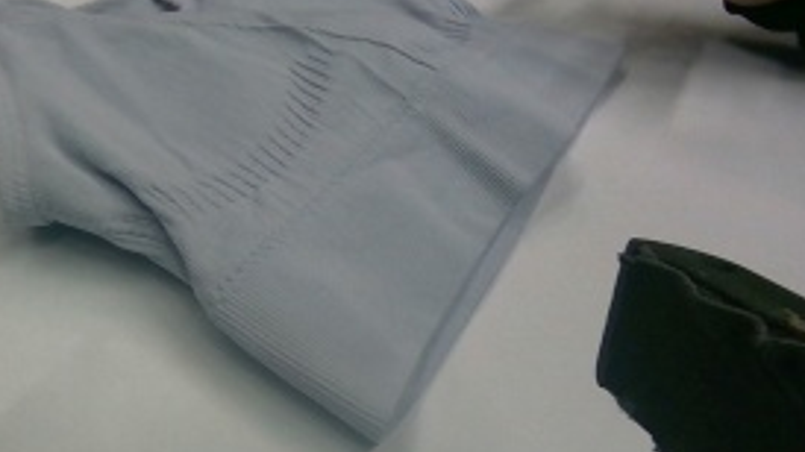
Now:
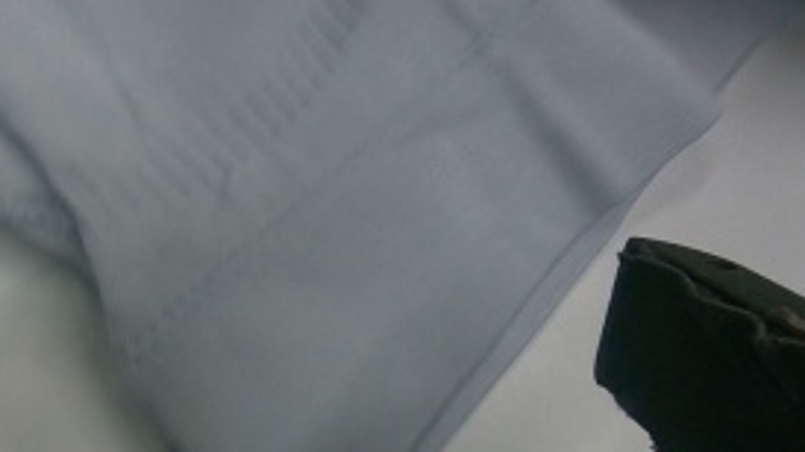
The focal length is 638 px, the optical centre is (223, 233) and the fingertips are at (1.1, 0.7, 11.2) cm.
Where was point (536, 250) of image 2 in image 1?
[476, 231]
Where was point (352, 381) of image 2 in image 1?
[369, 311]
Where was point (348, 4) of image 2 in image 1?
[315, 87]
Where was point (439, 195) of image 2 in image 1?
[399, 200]
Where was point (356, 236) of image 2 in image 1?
[348, 226]
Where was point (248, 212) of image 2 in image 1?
[277, 210]
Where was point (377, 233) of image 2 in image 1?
[362, 224]
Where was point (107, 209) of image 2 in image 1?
[182, 210]
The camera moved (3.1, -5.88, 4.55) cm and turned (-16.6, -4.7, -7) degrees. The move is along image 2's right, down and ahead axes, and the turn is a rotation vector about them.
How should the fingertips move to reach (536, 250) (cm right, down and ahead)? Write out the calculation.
Same point in image 1: (476, 231)
Lens distortion: small
Corrected for the turn = (476, 231) rotated by (16.6, 4.7, 7) degrees = (560, 75)
Shift in y = 75 - 250 = -175 px
Pixels from centre = 75 - 233 = -158 px
Depth = (focal length * move down - pixels from centre * move ahead) / shift = (638 * (-5.88) - (-158) * 4.55) / (-175) = (-3751.44 - (-718.9)) / (-175) = -3032.54 / (-175) = 17.3 cm
Right of the camera = (x - centre x) * depth / focal length = (536 - 223) * 17.3 / 638 = 8.5 cm
Down from the camera = (y - centre y) * depth / focal length = (250 - 233) * 17.3 / 638 = 0.5 cm
From the fingertips = (right, down, depth) - fingertips = (8.5, 0.5, 17.3) - (1.1, 0.7, 11.2) = (7.4, -0.2, 6.1) cm
Would the fingertips close on that exact spot? no
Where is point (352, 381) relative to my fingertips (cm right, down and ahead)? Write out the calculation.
Same point in image 1: (369, 311)
Lens distortion: small
Corrected for the turn = (369, 311) rotated by (16.6, 4.7, 7) degrees = (426, 146)
Shift in y = 146 - 381 = -235 px
Pixels from centre = 146 - 233 = -87 px
Depth = (focal length * move down - pixels from centre * move ahead) / shift = (638 * (-5.88) - (-87) * 4.55) / (-235) = (-3751.44 - (-395.85)) / (-235) = -3355.59 / (-235) = 14.3 cm
Right of the camera = (x - centre x) * depth / focal length = (352 - 223) * 14.3 / 638 = 2.9 cm
Down from the camera = (y - centre y) * depth / focal length = (381 - 233) * 14.3 / 638 = 3.3 cm
From the fingertips = (right, down, depth) - fingertips = (2.9, 3.3, 14.3) - (1.1, 0.7, 11.2) = (1.8, 2.6, 3.1) cm
Would the fingertips close on that exact spot? no
